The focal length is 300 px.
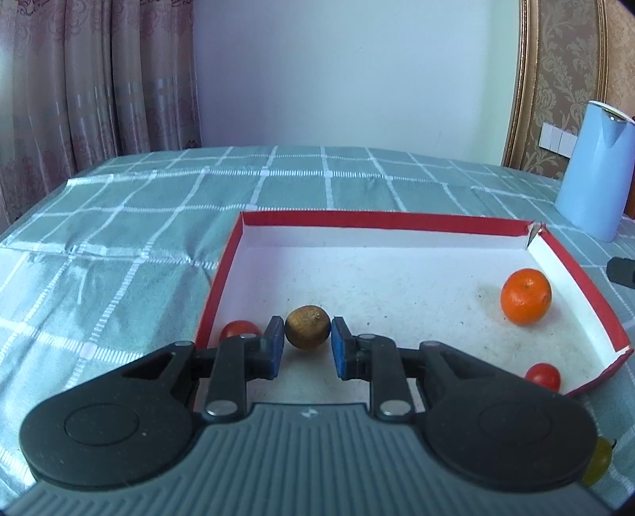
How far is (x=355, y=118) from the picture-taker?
100.5 centimetres

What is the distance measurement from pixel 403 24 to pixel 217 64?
0.732 m

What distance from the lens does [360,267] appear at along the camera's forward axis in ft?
0.799

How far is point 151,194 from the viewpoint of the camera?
362 mm

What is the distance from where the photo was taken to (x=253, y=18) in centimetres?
85.3

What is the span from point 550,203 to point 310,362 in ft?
1.814

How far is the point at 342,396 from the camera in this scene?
0.491 ft

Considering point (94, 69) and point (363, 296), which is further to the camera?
point (94, 69)

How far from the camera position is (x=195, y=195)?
355 mm

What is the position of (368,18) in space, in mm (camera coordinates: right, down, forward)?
(204, -810, 781)

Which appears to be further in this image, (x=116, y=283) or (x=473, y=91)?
(x=473, y=91)

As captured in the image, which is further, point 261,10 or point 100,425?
point 261,10

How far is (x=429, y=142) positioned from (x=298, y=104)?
1.674 feet

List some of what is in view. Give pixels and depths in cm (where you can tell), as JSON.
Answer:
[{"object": "brown kiwi", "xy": [307, 327], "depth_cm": 14.9}, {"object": "red tray", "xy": [577, 278]}, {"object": "orange", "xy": [526, 296], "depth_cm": 18.1}]

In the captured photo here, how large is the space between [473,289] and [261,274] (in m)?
0.180

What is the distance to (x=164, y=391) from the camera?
6.2 cm

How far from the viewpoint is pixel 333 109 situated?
3.303 feet

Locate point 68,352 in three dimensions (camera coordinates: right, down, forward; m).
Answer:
(-0.173, 0.072, 0.151)
